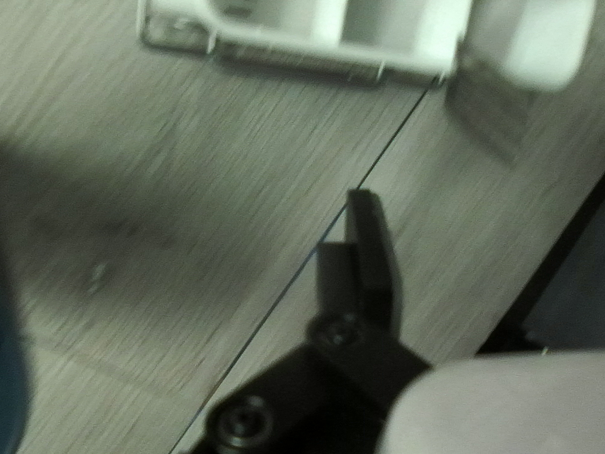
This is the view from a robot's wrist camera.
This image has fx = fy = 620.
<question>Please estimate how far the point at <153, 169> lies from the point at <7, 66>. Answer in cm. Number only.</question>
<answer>7.4</answer>
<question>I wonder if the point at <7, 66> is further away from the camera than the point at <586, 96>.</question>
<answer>nope</answer>
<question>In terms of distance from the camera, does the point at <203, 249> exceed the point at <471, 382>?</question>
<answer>yep</answer>
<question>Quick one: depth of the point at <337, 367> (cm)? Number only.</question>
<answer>10.2</answer>
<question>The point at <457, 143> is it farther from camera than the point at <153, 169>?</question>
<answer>yep</answer>
